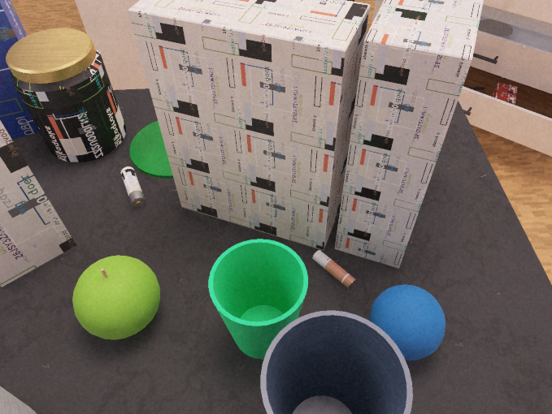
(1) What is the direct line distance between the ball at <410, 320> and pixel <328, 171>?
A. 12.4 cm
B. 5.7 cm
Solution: A
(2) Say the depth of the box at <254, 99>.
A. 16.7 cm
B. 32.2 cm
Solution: B
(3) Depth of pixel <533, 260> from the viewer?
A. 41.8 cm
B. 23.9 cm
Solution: A
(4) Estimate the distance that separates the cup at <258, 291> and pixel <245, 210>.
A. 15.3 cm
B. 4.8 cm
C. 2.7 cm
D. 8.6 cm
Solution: D
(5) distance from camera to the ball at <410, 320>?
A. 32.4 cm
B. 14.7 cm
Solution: A
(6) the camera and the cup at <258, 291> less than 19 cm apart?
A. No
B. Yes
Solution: A
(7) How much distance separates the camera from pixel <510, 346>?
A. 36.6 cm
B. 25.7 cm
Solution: A
